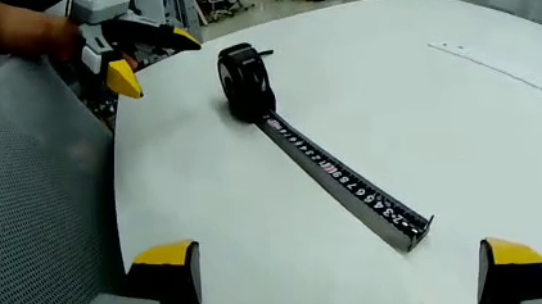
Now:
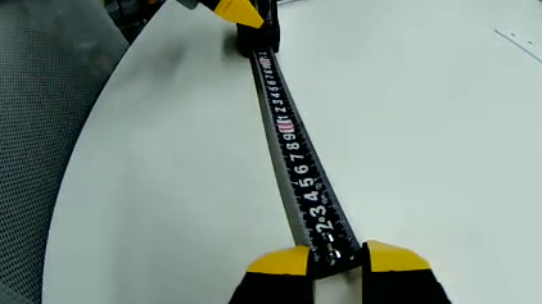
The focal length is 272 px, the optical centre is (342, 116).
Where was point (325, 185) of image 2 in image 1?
[383, 195]
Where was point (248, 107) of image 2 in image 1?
[280, 162]
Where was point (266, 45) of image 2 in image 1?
[266, 109]
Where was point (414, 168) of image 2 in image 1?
[421, 168]
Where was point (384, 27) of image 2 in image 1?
[344, 68]
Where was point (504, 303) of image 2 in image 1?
[513, 225]
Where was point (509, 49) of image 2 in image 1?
[445, 58]
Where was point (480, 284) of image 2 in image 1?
[494, 219]
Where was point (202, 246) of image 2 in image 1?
[314, 272]
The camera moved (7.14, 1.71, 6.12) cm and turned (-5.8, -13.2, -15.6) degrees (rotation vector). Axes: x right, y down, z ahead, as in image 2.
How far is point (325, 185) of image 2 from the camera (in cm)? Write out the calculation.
Match in image 1: (383, 195)
Lens distortion: small
Corrected for the turn = (383, 195) rotated by (5.8, 13.2, 15.6) degrees = (427, 186)
Disparity in x = 427 - 325 = 102 px
Pixels from centre = 427 - 342 = 85 px
Depth = (focal length · move right - pixels from centre · move ahead) / disparity = (272 · 7.14 - 85 · 6.12) / 102 = (1942.08 - 520.2) / 102 = 1421.88 / 102 = 13.9 cm
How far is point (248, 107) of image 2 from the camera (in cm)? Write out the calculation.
Match in image 1: (280, 162)
Lens distortion: small
Corrected for the turn = (280, 162) rotated by (5.8, 13.2, 15.6) degrees = (337, 124)
Disparity in x = 337 - 248 = 89 px
Pixels from centre = 337 - 342 = -5 px
Depth = (focal length · move right - pixels from centre · move ahead) / disparity = (272 · 7.14 - (-5) · 6.12) / 89 = (1942.08 - (-30.6)) / 89 = 1972.68 / 89 = 22.2 cm
